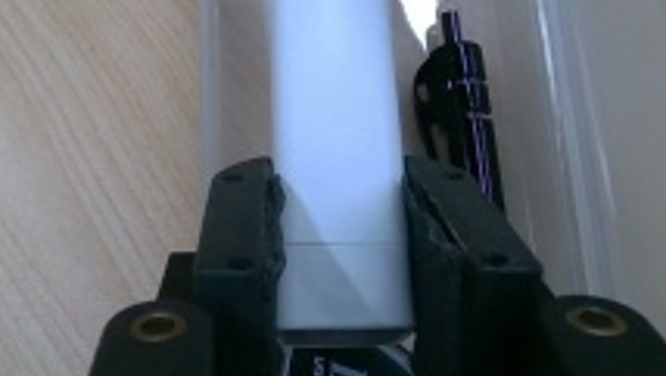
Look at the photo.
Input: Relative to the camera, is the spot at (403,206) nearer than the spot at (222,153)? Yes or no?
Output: yes
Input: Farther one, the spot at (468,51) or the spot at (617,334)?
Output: the spot at (468,51)
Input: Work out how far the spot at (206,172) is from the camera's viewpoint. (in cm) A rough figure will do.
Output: 15 cm
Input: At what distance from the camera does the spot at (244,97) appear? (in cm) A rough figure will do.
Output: 15 cm
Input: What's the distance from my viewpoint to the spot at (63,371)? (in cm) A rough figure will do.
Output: 14 cm
